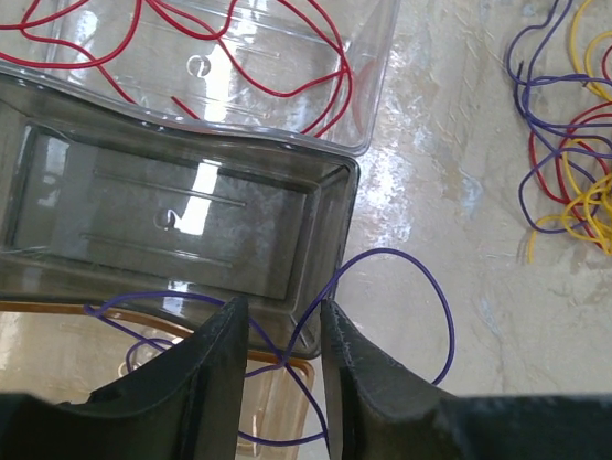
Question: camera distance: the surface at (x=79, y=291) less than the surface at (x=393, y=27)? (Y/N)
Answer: Y.

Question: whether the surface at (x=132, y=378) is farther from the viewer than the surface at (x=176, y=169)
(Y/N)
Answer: N.

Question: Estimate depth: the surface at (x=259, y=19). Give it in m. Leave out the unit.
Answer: 0.225

